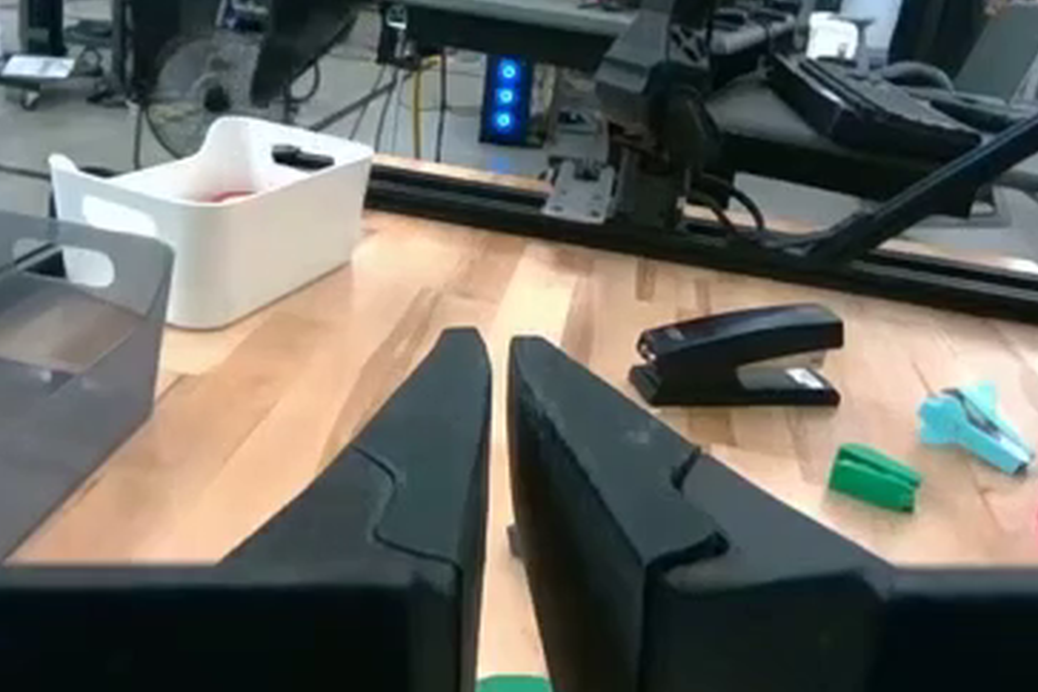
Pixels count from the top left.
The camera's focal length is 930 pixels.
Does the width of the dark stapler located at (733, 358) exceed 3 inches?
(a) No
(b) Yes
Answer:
(a)
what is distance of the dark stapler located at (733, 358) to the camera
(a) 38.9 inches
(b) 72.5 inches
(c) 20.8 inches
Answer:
(c)
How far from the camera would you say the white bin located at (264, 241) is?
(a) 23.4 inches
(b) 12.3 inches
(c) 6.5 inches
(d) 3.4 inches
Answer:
(a)
